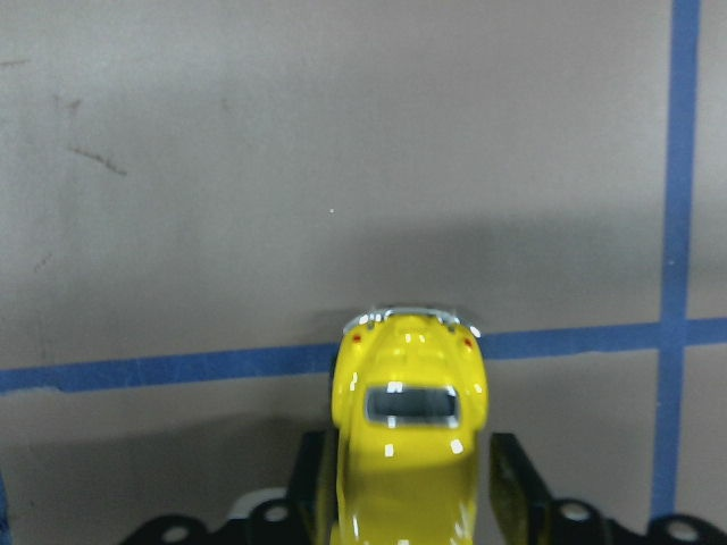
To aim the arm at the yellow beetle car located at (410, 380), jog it 0.0 cm right and 2.8 cm up.
